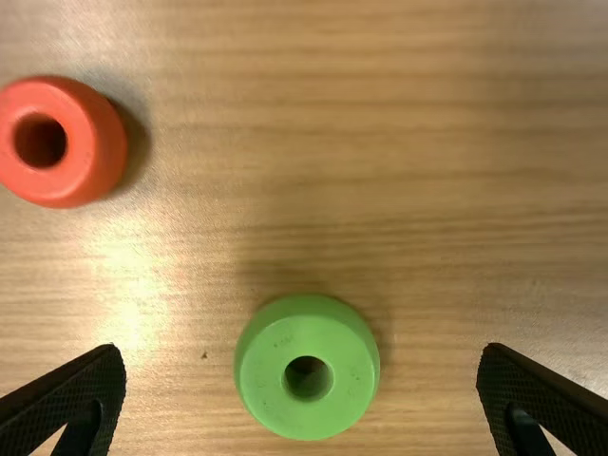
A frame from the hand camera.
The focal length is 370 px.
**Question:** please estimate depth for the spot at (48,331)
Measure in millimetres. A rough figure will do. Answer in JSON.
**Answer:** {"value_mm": 147}

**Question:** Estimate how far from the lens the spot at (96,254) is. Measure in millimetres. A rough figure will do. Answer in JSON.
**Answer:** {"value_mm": 141}

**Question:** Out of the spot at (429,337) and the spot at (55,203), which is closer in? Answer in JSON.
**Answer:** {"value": "spot at (55,203)"}

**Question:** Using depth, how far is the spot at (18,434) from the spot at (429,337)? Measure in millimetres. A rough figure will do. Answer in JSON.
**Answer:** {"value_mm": 130}

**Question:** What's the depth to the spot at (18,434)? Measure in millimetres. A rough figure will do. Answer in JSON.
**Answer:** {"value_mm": 62}

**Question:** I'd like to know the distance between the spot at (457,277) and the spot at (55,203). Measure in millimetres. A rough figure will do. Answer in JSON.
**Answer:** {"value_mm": 145}

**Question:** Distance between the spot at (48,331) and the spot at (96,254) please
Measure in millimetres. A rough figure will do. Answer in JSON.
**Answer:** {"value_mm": 39}

